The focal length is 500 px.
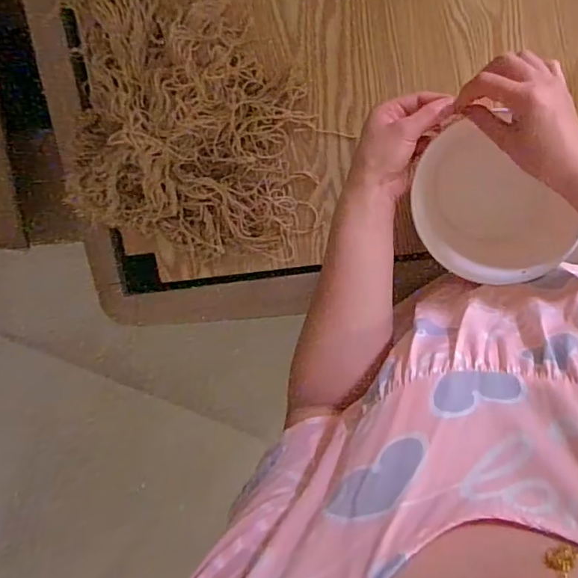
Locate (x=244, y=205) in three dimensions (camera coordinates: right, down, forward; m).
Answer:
(-0.050, -0.108, 0.639)

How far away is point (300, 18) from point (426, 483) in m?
0.516

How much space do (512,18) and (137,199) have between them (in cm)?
49.7

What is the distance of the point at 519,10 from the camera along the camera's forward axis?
480mm

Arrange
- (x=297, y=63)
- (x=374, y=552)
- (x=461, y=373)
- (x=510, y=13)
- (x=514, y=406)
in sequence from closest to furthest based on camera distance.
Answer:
(x=374, y=552)
(x=514, y=406)
(x=461, y=373)
(x=510, y=13)
(x=297, y=63)

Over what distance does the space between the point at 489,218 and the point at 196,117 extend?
35.9 cm

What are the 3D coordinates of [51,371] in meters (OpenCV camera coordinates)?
(-0.295, 0.095, 0.766)

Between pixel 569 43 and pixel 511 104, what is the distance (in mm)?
219

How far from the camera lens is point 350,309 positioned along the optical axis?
446 mm

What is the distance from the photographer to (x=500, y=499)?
26.1 cm

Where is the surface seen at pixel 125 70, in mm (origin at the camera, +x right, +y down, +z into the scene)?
(-182, -254, 596)

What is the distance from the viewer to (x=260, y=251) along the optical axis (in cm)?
66.5

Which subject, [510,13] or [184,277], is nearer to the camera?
[510,13]

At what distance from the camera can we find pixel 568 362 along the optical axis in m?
0.304

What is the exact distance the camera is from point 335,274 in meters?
0.446

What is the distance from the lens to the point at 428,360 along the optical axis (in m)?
0.346

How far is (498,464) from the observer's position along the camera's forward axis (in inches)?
10.89

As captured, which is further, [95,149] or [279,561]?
[95,149]

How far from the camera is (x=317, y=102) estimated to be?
58.3 centimetres

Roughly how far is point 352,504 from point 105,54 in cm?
56.1

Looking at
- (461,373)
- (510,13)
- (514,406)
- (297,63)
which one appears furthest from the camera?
(297,63)

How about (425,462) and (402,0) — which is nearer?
(425,462)

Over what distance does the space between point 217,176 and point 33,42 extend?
0.323 m
